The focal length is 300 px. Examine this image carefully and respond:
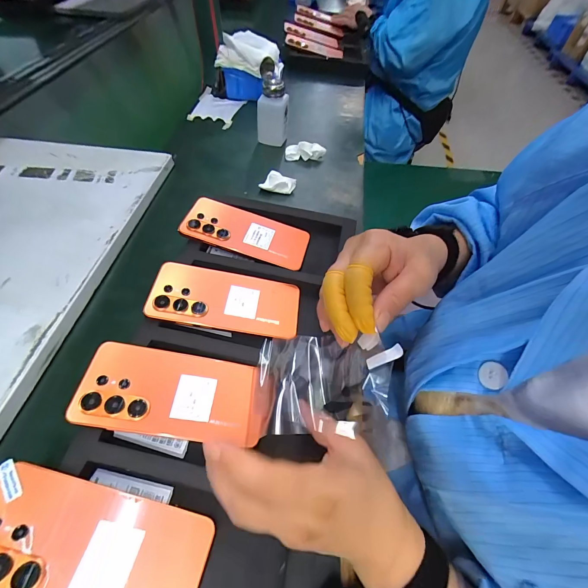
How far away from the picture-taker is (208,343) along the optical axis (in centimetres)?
32.3

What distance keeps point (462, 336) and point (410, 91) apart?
3.604ft

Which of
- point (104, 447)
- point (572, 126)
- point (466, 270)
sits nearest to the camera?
point (572, 126)

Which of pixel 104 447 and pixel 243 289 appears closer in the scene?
pixel 104 447

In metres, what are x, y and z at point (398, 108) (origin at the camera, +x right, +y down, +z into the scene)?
(0.371, -0.657, 1.070)

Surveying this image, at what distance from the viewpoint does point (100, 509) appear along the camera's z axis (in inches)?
9.21

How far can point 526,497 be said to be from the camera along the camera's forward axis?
16.4 centimetres

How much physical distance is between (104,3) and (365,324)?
1453mm

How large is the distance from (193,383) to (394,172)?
945 millimetres

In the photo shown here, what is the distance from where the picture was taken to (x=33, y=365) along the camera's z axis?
1.012ft

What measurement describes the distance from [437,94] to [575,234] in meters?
1.158

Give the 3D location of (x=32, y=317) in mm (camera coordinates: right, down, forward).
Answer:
(-293, 26, 339)

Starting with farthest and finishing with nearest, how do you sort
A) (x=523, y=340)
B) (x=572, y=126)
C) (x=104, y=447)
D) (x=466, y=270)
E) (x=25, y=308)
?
(x=25, y=308) > (x=466, y=270) > (x=104, y=447) > (x=572, y=126) > (x=523, y=340)

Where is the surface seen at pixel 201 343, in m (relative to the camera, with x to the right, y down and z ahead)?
(-0.099, 0.053, 0.321)

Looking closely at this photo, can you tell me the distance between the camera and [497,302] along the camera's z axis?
230 mm

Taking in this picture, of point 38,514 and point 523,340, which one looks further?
point 38,514

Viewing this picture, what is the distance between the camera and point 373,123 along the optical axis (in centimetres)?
107.4

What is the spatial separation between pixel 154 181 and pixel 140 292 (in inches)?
8.29

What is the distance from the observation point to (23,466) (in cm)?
23.8

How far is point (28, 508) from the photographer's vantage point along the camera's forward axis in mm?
226

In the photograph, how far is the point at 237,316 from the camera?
1.142ft

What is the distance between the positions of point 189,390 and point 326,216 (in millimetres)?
301

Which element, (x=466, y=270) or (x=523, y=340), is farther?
(x=466, y=270)
